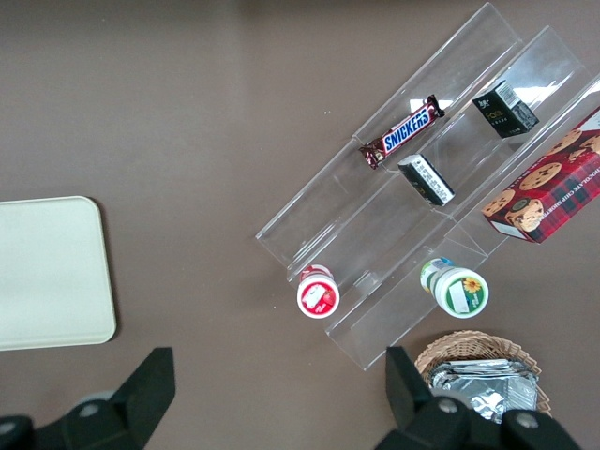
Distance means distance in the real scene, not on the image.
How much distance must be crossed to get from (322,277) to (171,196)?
0.327 m

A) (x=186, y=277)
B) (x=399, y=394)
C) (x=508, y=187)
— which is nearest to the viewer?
(x=399, y=394)

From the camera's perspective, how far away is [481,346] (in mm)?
625

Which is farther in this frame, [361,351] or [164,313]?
[164,313]

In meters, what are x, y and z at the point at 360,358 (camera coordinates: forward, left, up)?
(0.574, -0.084, -0.211)

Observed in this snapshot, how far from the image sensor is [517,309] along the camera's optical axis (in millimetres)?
634

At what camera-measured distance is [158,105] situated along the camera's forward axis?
0.606 m

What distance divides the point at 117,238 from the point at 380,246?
1.454ft

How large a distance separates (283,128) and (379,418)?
1.737 feet

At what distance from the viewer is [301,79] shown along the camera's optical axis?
1.965 ft

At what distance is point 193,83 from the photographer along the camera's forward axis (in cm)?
60.2

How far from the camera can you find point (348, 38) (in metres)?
0.592

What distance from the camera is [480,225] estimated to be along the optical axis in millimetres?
533

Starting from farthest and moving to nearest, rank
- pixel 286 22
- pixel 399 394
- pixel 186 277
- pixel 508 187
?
1. pixel 186 277
2. pixel 286 22
3. pixel 508 187
4. pixel 399 394

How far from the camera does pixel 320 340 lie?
644 mm

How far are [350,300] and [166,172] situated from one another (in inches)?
14.50

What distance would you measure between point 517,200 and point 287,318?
15.70 inches

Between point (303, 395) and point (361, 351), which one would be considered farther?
point (303, 395)

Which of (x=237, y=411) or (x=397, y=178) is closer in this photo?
(x=397, y=178)

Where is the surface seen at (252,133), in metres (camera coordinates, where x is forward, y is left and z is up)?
(0.609, 0.087, 0.145)

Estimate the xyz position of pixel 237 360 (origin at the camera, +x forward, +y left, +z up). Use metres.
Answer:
(0.649, 0.119, -0.241)

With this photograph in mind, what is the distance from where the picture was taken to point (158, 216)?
62.7 centimetres

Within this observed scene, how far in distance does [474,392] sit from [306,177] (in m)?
0.428
